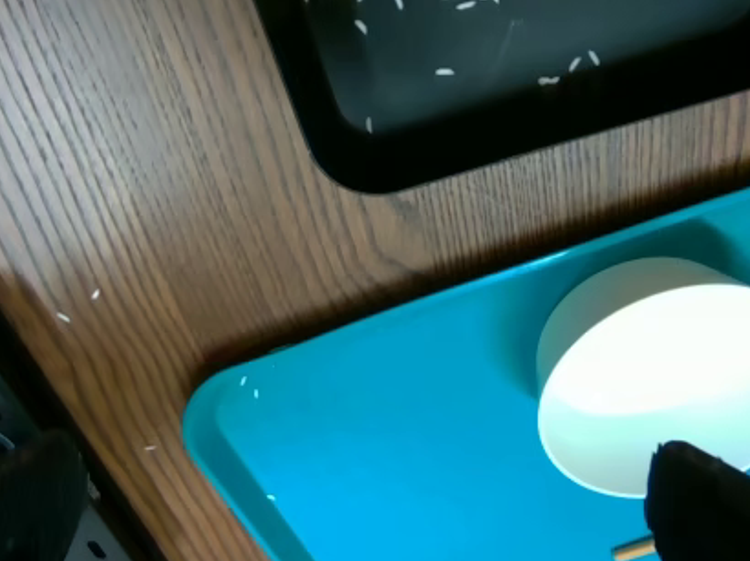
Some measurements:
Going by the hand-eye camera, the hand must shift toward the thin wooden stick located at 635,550 down.
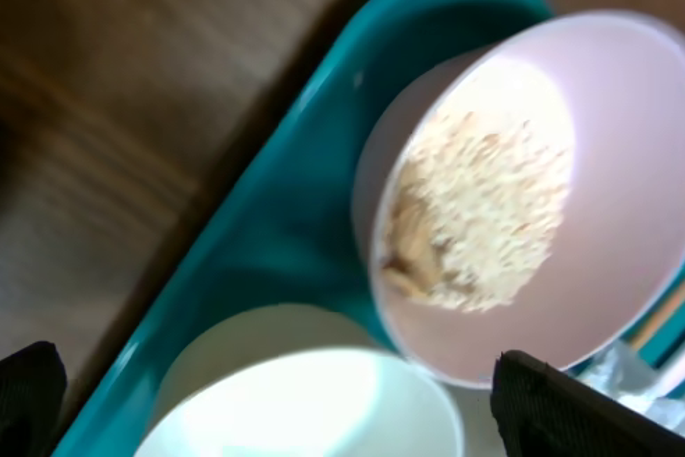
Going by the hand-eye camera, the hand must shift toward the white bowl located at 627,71 up.
